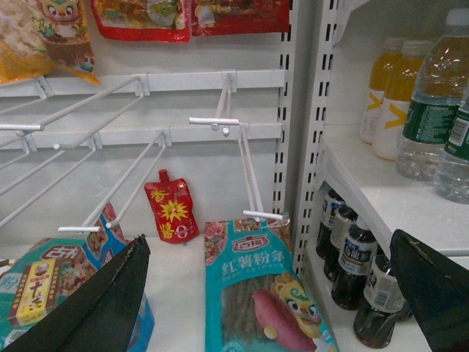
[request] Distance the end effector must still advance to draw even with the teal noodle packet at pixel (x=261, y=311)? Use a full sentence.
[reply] Depth-wise, along the approach, the teal noodle packet at pixel (x=261, y=311) lies in front of the fingers by 223 mm.
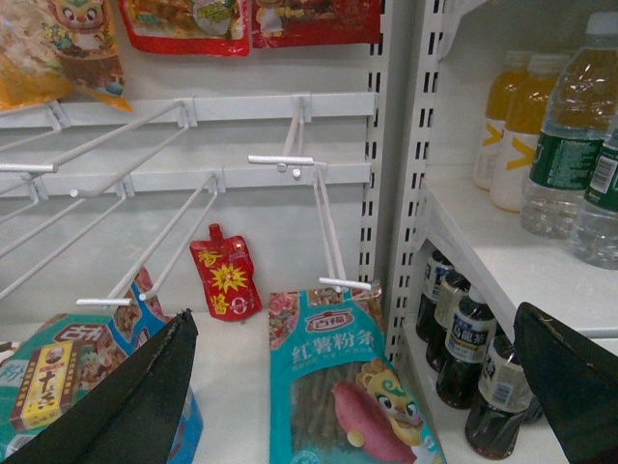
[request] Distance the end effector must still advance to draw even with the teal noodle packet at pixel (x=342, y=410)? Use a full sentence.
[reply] Depth-wise, along the approach, the teal noodle packet at pixel (x=342, y=410) lies in front of the fingers by 223 mm.
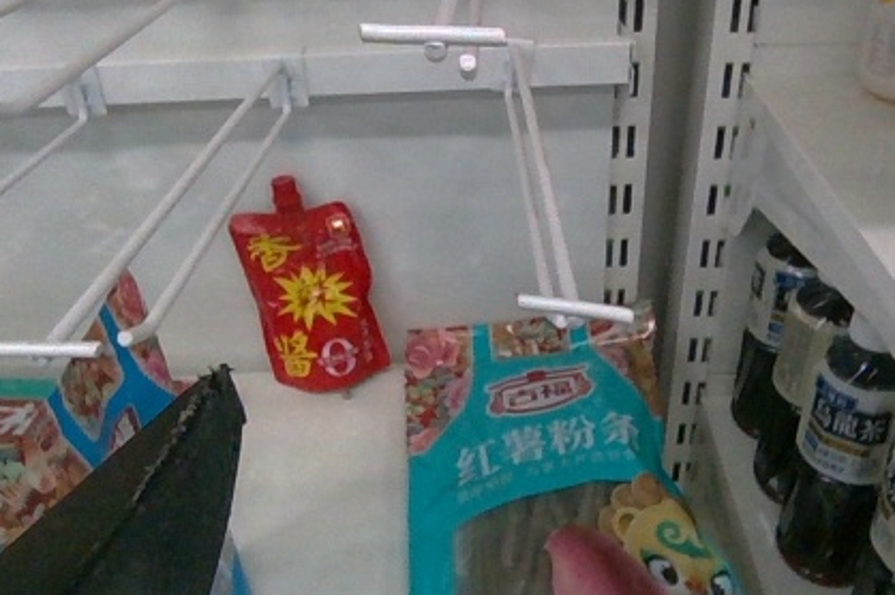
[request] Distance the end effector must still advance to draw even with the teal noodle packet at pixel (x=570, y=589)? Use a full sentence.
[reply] Depth-wise, along the approach, the teal noodle packet at pixel (x=570, y=589) lies in front of the fingers by 223 mm.
